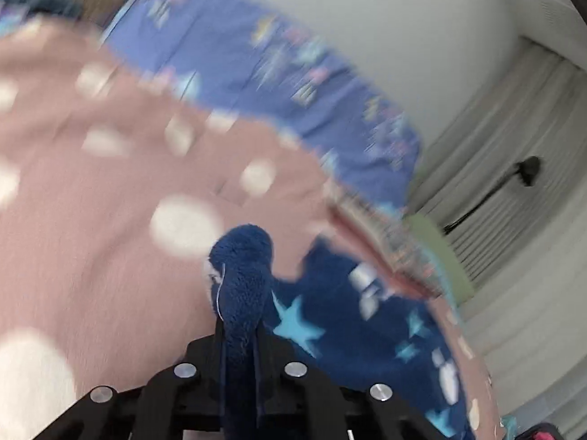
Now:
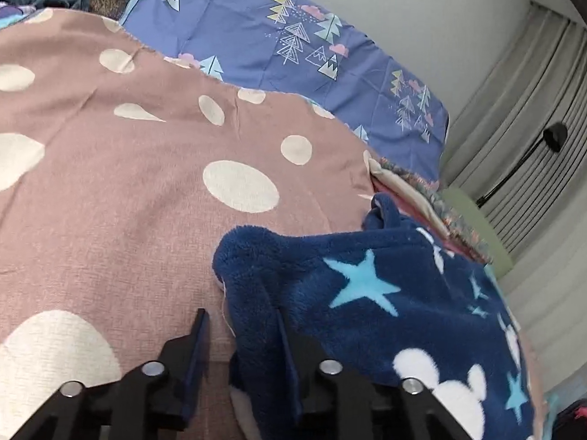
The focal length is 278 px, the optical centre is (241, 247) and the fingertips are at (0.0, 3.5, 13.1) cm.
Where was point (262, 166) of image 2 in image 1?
[215, 199]
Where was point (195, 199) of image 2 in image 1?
[145, 236]
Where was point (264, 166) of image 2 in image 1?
[217, 199]
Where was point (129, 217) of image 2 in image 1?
[87, 253]
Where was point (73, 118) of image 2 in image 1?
[48, 142]
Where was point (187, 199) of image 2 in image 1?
[139, 235]
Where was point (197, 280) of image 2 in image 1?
[137, 316]
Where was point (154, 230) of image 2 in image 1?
[107, 267]
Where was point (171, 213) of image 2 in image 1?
[123, 250]
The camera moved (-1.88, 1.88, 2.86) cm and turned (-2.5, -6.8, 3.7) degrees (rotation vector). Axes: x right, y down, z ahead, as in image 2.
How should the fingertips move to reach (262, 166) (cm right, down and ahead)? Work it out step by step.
Same point in image 1: (215, 199)
Lens distortion: too large to triangulate
Depth by eye ≈ 26.8 cm
Right of the camera ≈ 2.0 cm
Down from the camera ≈ -8.2 cm
Offset = (right, down, depth) - fingertips = (2.0, -8.2, 26.8) - (0.0, 3.5, 13.1) = (2.0, -11.7, 13.7) cm
Would closing now pinch that exact spot? no
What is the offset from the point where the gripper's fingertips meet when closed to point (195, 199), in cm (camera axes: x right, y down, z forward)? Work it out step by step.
Same point in image 1: (145, 236)
Lens distortion: small
Corrected for the turn = (145, 236) rotated by (2.5, 6.8, -3.7) degrees = (180, 229)
Disparity in y = 229 - 199 = 30 px
Pixels from centre = 229 - 247 = -18 px
Depth = (focal length * move down - pixels from centre * move ahead) / disparity = (278 * 1.88 - (-18) * 2.86) / 30 = (522.64 - (-51.48)) / 30 = 574.12 / 30 = 19.1 cm
Right of the camera ≈ -3.3 cm
Down from the camera ≈ -3.4 cm
Offset = (right, down, depth) - fingertips = (-3.3, -3.4, 19.1) - (0.0, 3.5, 13.1) = (-3.3, -6.9, 6.0) cm
Would closing now pinch that exact spot? no
